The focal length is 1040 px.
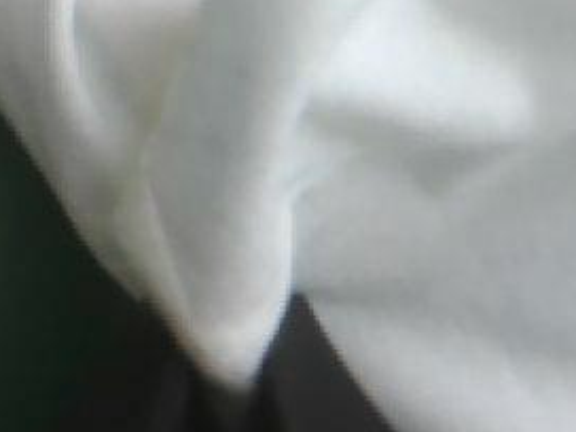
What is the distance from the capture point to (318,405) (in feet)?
0.31

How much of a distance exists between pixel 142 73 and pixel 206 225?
0.071 ft

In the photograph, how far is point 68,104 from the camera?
122 mm

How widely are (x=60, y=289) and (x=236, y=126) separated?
0.04m

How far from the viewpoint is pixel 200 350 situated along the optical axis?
0.11 meters

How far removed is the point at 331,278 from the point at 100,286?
0.04 m

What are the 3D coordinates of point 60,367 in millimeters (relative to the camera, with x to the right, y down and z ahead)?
(-30, 20, 141)

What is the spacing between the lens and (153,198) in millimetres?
117

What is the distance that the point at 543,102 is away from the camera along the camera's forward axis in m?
0.13

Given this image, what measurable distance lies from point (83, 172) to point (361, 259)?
1.35 inches

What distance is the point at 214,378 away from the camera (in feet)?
0.35

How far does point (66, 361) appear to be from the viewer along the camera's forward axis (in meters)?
0.14

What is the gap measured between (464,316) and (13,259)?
60mm

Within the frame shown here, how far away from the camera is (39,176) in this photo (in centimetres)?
14.1

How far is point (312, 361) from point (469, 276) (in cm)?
3.1

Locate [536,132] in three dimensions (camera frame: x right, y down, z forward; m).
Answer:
(0.029, -0.010, 0.126)

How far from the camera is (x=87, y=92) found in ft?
0.40

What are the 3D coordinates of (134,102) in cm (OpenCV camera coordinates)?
(-1.8, -1.3, 12.3)
